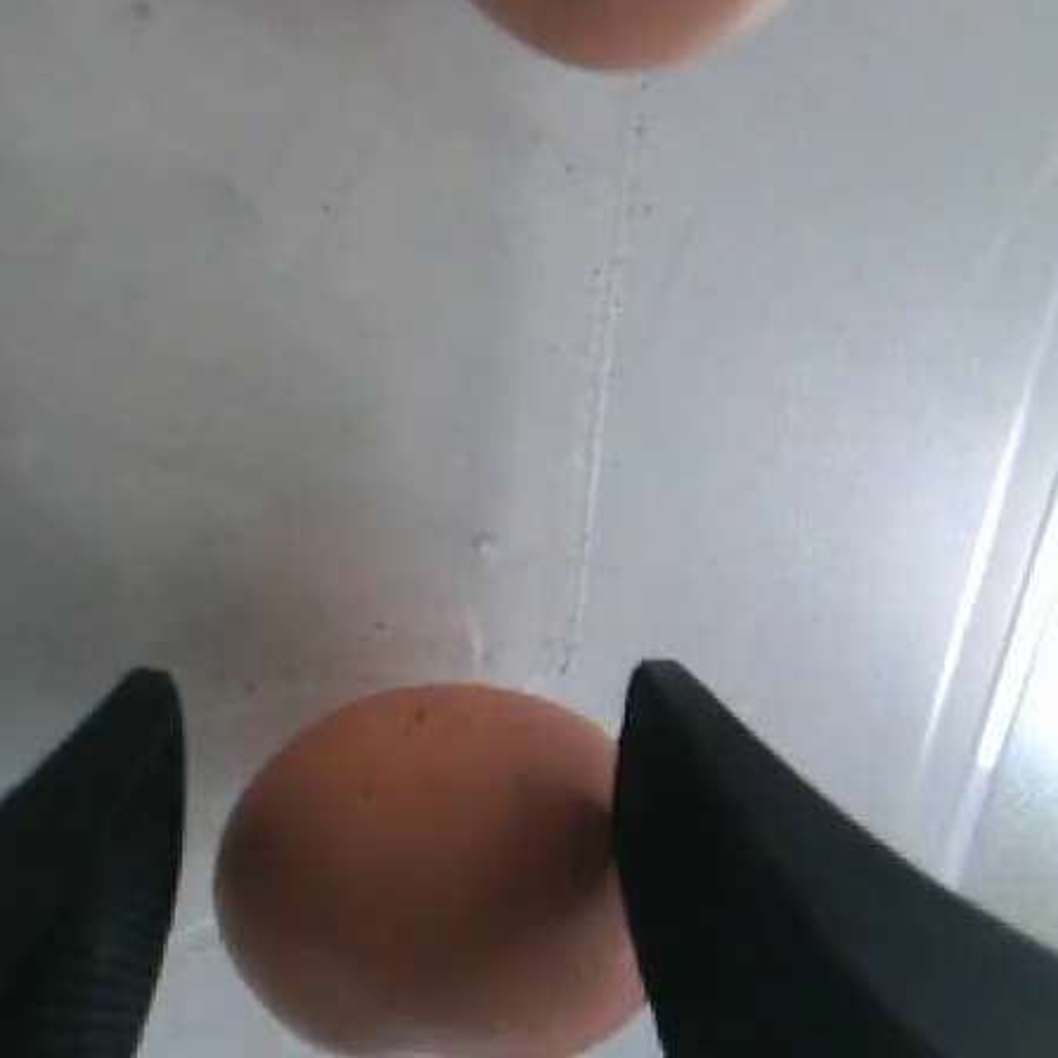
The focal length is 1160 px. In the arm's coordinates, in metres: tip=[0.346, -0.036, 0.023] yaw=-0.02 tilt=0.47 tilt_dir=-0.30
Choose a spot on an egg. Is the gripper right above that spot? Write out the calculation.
Egg: pixel (427, 893)
Going straight down, the gripper lands at: (405, 752)
Offset right in the picture ≈ -0.004 m
Offset up in the picture ≈ -0.003 m
Picture right, in the arm's axes = (cos(yaw), sin(yaw)) = (cos(-0.02), sin(-0.02)) = (1.000, -0.020)
Picture up, in the arm's axes = (-sin(yaw), cos(yaw)) = (0.020, 1.000)
Move = offset right * picture right + offset up * picture up = -0.004 * (1.000, -0.020) + (-0.003) * (0.020, 1.000) = (-0.004, -0.003) m
Target = tip + move = (0.346, -0.036) + (-0.004, -0.003) = (0.342, -0.039) m
Distance to move = sqrt((-0.004)^2 + (-0.003)^2) = 0.005 m
Lined up (within 0.02 m)? 0.005 < 0.02, so yes
